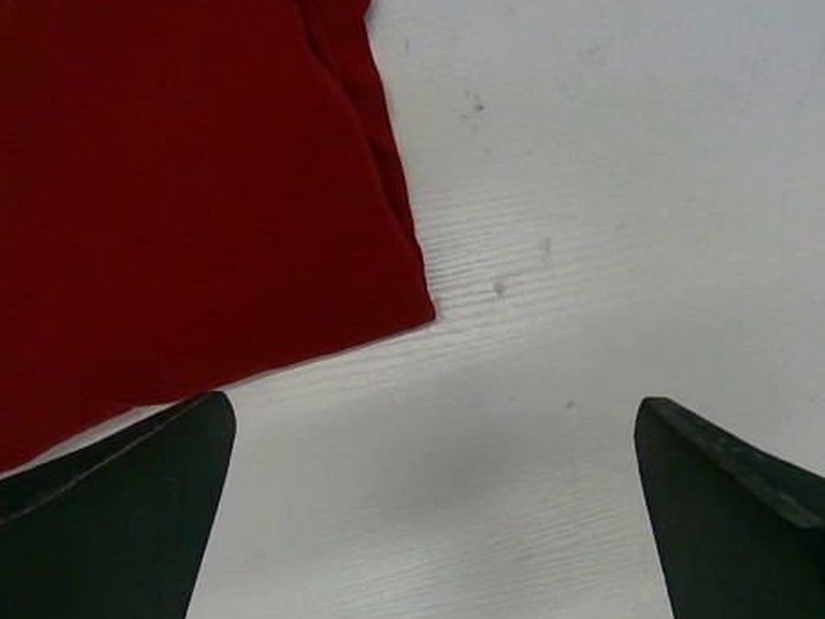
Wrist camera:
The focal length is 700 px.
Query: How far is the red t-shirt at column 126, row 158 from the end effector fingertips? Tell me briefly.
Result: approx 8.3 inches
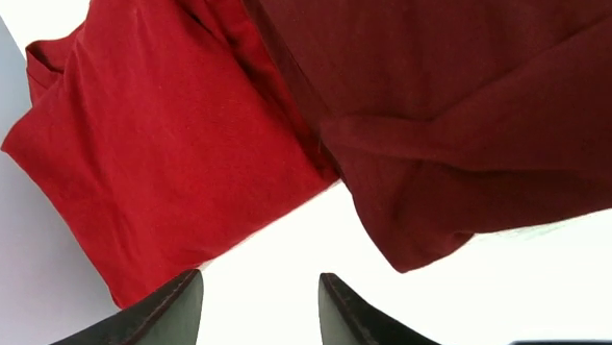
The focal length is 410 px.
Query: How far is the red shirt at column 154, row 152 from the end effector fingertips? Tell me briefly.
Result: approx 7.0 inches
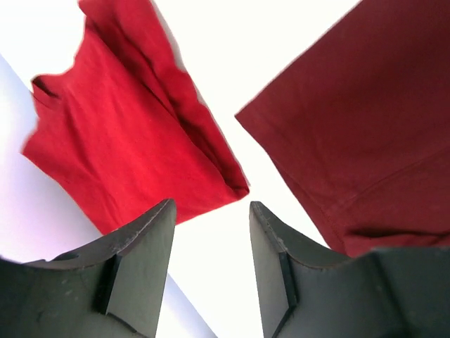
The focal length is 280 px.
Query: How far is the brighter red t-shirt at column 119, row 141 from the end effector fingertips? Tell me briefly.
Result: approx 6.7 inches
